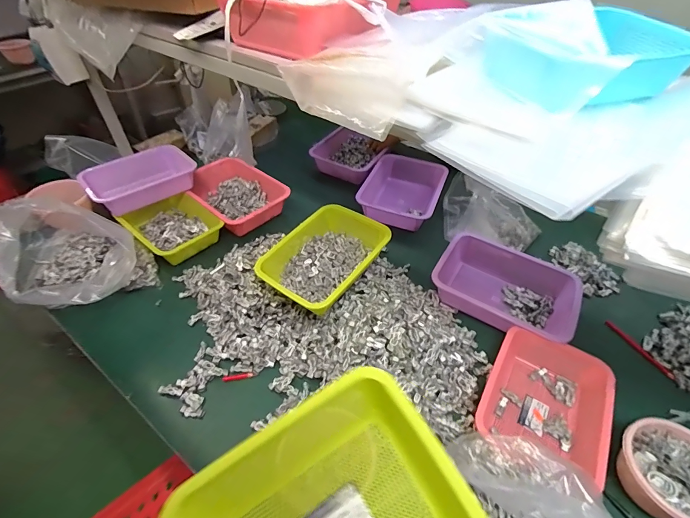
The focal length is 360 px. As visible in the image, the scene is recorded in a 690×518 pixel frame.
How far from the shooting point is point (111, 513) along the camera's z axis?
0.739 metres

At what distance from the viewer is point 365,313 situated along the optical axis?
2.362ft

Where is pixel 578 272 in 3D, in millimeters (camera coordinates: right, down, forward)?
(593, 33, 912)

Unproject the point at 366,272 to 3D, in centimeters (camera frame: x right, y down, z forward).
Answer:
(4.9, 3.1, 81.1)

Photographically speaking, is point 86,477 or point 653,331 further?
point 86,477

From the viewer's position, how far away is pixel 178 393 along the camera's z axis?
0.674 metres

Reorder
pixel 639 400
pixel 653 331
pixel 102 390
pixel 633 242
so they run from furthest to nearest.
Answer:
1. pixel 102 390
2. pixel 653 331
3. pixel 639 400
4. pixel 633 242

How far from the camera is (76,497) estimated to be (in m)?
1.123

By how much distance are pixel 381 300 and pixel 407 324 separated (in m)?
0.091

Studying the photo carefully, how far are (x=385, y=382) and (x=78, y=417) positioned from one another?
1.376 metres

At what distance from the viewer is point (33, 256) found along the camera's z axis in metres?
0.824

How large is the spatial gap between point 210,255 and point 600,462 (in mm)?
913

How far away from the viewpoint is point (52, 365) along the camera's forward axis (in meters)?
1.348

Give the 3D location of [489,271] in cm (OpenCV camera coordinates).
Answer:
(36.8, 3.2, 91.5)

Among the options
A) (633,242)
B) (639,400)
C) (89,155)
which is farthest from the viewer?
(89,155)

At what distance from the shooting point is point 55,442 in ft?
3.923

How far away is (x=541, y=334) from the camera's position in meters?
0.740

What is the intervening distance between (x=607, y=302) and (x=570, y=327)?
0.219 metres

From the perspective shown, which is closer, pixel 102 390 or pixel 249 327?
pixel 249 327

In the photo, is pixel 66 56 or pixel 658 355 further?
pixel 66 56

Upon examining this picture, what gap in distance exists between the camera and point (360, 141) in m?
1.286

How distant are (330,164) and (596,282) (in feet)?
2.659

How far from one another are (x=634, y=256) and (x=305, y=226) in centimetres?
59.6
